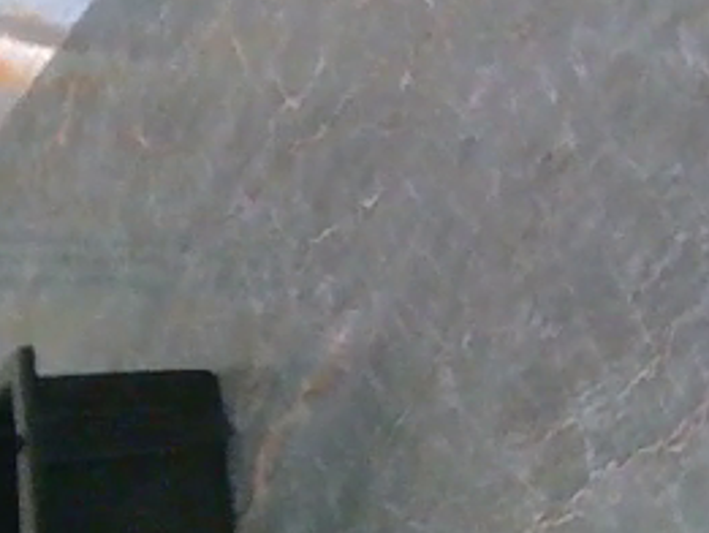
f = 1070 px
### Depth reading at the surface at <487, 31>?
31.5 centimeters

### Depth reading at the surface at <88, 161>?
59.5 centimeters

### Depth reading at the surface at <262, 458>?
42.3 centimeters

